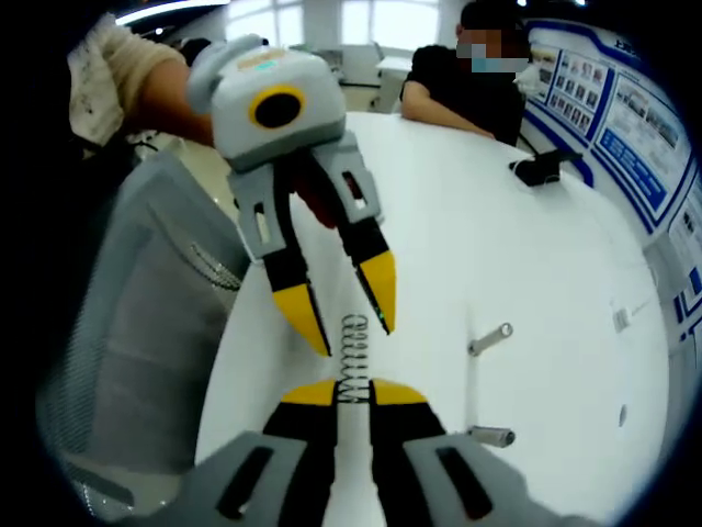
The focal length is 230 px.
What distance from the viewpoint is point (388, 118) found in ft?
1.602

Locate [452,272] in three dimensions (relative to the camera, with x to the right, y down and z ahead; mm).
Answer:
(108, 1, 241)

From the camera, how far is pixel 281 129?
100 millimetres

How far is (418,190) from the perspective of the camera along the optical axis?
1.042ft

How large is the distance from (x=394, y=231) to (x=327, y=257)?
3.43 inches

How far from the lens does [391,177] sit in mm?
333

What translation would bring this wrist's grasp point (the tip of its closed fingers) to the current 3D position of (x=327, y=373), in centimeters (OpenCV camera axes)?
(-2.7, 2.5, 5.8)

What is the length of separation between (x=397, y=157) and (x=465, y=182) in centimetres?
12.7

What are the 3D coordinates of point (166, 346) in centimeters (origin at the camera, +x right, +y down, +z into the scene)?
(-19.1, 7.6, 16.7)

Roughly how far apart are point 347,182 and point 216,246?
0.548 ft

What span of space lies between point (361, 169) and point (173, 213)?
0.185 metres

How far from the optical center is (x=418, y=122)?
485mm

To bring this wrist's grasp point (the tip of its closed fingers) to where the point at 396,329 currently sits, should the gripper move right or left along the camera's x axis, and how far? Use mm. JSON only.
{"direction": "right", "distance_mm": 34}

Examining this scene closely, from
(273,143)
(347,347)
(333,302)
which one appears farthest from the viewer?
(333,302)

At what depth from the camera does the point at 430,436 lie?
0.182ft

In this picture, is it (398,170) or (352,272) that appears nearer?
(352,272)

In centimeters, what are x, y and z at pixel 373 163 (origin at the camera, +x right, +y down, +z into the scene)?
(3.1, -18.1, 35.4)

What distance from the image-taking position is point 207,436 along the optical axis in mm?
139

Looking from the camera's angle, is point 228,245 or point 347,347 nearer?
point 347,347

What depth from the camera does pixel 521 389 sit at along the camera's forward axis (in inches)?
6.60

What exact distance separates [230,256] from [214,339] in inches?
4.70

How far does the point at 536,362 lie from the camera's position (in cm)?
18.1

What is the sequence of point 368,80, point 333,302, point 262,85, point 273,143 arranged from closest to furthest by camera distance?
point 262,85 < point 273,143 < point 333,302 < point 368,80

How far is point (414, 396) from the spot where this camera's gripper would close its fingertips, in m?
0.049

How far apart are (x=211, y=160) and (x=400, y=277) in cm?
266.4

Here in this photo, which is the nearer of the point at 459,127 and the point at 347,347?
the point at 347,347

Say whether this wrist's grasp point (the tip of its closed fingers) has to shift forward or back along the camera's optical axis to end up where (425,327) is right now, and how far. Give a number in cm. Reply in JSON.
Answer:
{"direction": "forward", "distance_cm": 8.2}
